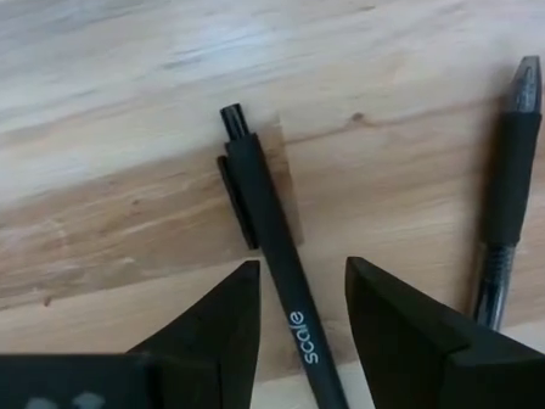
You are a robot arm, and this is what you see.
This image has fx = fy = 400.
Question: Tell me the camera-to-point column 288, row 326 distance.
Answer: 12.8 cm

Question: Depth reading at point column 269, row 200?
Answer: 11.7 cm

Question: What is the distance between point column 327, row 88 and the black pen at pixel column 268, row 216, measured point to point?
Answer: 4.2 cm

